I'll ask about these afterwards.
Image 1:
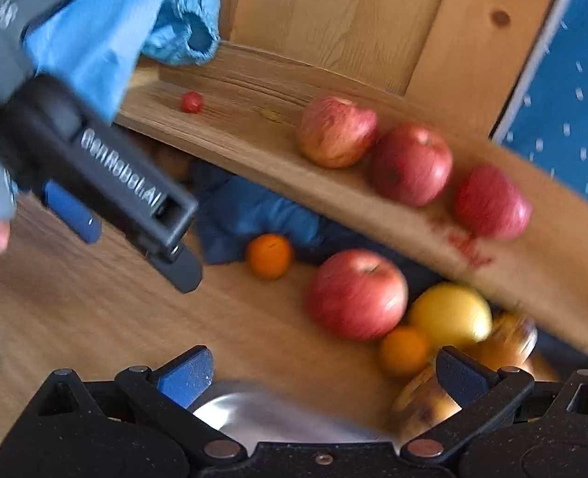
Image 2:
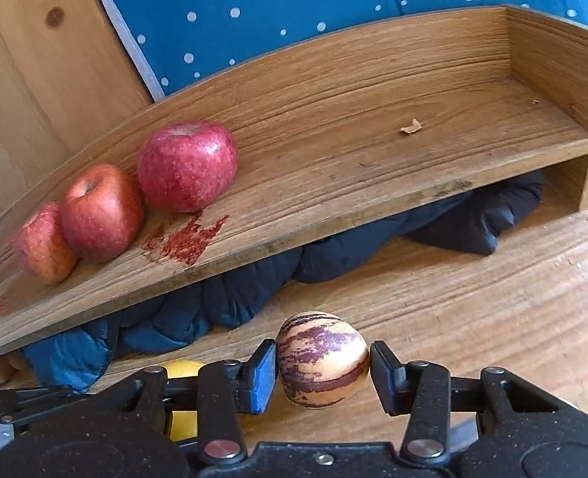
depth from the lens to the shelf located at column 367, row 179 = 19.7 centimetres
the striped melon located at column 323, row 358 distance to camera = 12.7 centimetres
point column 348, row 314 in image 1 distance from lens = 21.7 centimetres
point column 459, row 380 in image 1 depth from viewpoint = 9.7 centimetres
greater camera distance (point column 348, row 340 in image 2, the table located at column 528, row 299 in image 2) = the table located at column 528, row 299 in image 2
